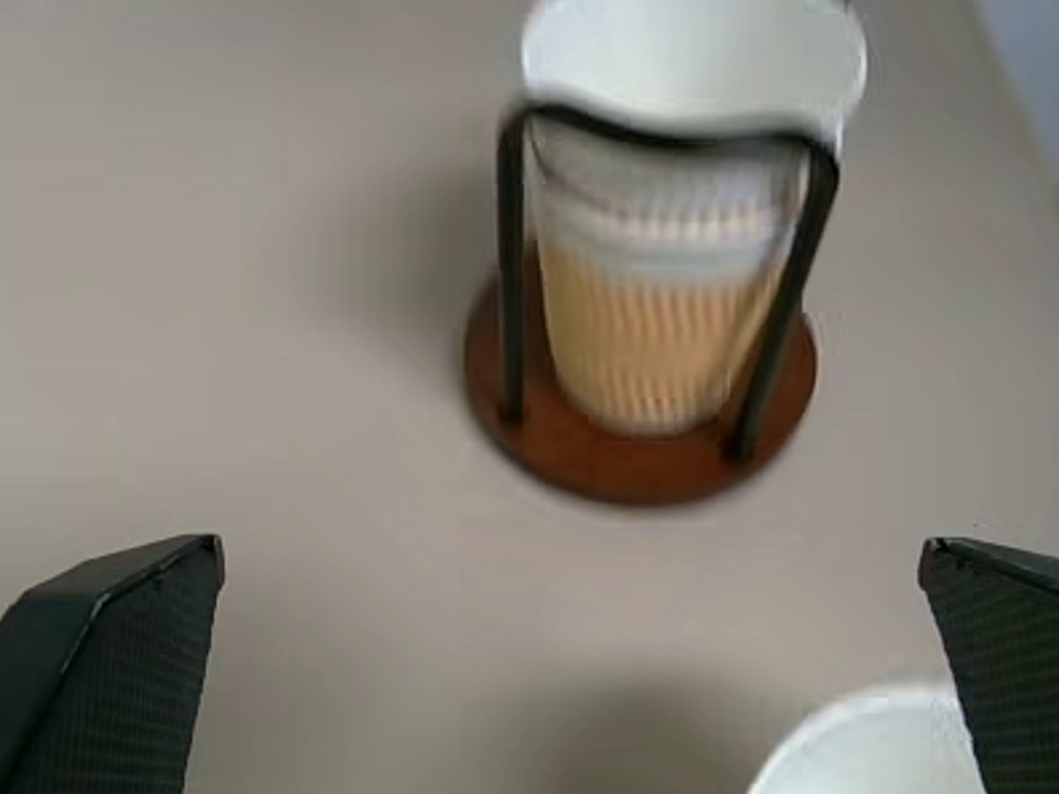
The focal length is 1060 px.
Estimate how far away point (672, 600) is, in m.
0.287
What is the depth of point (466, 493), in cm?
30.6
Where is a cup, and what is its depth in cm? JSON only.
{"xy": [688, 44], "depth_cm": 25.9}
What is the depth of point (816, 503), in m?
0.299
